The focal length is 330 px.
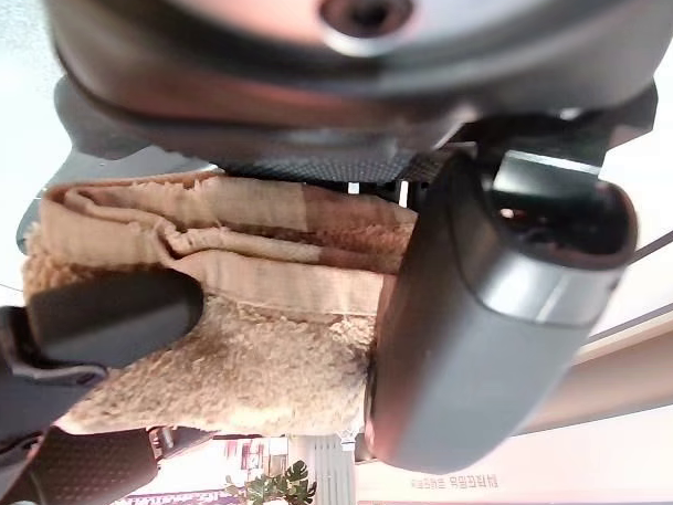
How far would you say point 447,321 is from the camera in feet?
0.206

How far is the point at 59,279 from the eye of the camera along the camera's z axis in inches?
3.85

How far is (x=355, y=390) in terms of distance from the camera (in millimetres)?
100

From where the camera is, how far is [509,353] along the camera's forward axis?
61mm

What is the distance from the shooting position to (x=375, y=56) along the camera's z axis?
0.049 meters

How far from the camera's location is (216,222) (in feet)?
0.338

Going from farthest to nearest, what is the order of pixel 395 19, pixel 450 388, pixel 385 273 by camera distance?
1. pixel 385 273
2. pixel 450 388
3. pixel 395 19

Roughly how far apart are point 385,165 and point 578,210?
39 mm

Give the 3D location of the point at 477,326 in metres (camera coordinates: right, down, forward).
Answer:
(0.026, 0.014, 0.059)

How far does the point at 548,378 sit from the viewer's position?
66 mm

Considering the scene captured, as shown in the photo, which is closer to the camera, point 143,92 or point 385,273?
point 143,92

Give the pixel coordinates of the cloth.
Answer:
(242, 318)

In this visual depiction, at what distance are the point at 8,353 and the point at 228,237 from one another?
52 millimetres

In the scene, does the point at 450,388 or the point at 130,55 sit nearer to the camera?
the point at 130,55

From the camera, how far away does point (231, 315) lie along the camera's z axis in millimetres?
105

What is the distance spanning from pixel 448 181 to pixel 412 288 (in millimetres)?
24

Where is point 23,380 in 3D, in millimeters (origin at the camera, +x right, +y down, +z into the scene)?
(-65, 27, 73)

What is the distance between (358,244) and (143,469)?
16.5 centimetres
